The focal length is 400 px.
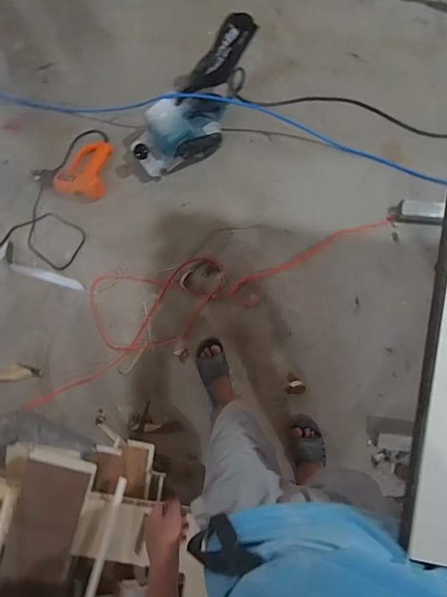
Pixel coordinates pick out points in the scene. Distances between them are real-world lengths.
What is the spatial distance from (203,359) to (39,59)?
51.34 inches

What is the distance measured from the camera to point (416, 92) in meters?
1.461

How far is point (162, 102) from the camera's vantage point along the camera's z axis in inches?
52.96

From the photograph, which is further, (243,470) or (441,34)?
(441,34)

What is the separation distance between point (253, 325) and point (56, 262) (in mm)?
755

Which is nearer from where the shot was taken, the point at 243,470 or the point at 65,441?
the point at 243,470

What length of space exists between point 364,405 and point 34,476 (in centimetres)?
101.8

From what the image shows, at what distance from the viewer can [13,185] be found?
154.3cm

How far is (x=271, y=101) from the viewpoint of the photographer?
5.017ft

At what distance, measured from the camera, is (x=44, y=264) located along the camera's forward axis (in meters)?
1.488

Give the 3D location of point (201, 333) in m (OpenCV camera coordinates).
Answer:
(-0.076, 0.127, 1.390)

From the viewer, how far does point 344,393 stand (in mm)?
1345

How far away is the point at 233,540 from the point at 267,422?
0.865 metres

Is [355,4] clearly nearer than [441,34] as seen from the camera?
No

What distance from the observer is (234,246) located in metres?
1.435

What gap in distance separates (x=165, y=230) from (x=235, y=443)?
926 millimetres

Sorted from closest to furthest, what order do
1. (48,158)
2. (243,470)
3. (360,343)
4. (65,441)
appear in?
1. (243,470)
2. (65,441)
3. (360,343)
4. (48,158)

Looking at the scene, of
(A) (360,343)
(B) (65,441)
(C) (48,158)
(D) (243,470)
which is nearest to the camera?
(D) (243,470)

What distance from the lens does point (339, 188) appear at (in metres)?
1.442

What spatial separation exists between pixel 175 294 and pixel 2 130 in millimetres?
925

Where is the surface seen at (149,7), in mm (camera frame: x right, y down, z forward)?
(-304, -1182, 1757)

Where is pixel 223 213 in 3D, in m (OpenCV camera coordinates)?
(0.001, -0.313, 1.542)

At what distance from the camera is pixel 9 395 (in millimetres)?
1433
